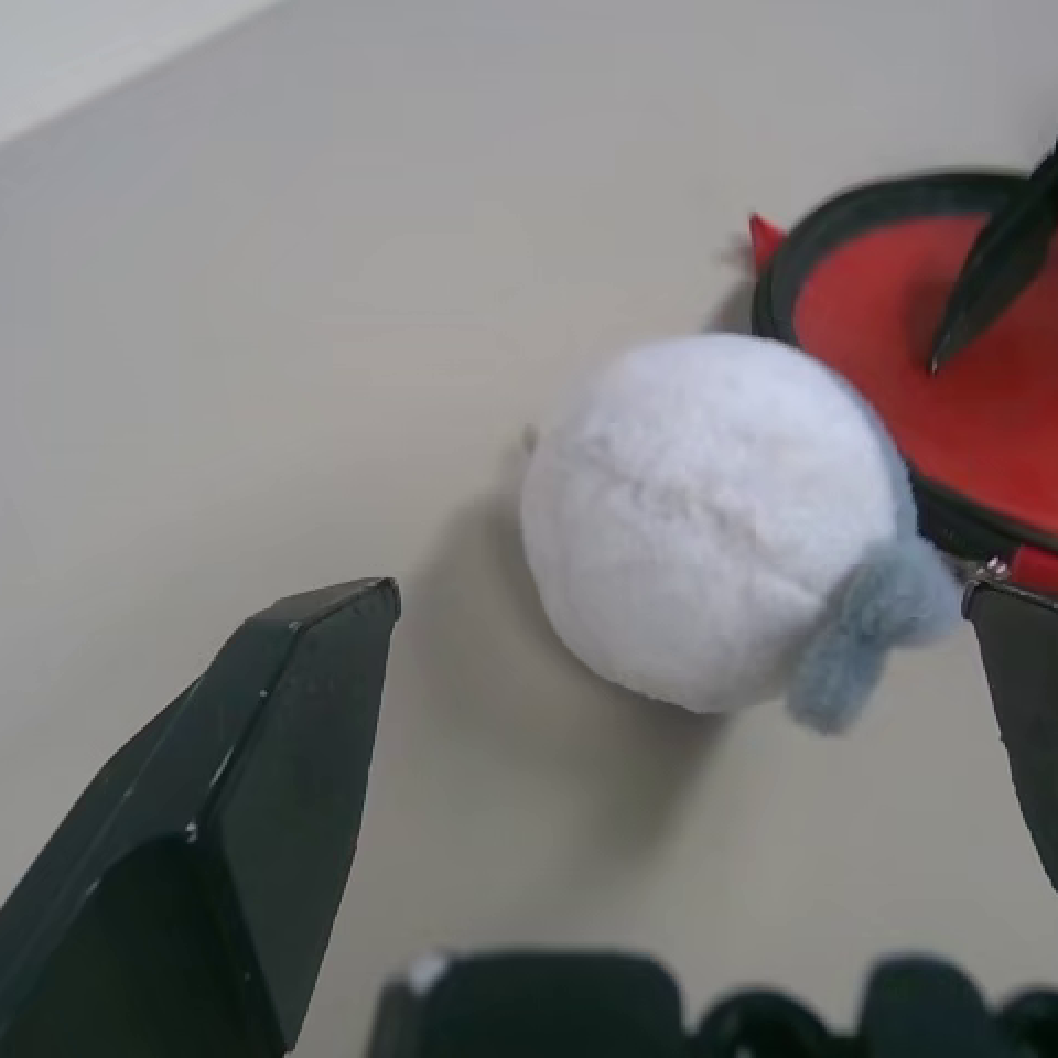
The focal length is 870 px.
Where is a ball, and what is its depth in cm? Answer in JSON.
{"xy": [710, 519], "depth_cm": 14.1}
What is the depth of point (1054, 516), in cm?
21.7
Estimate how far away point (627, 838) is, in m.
0.18
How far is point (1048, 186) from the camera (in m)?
0.24
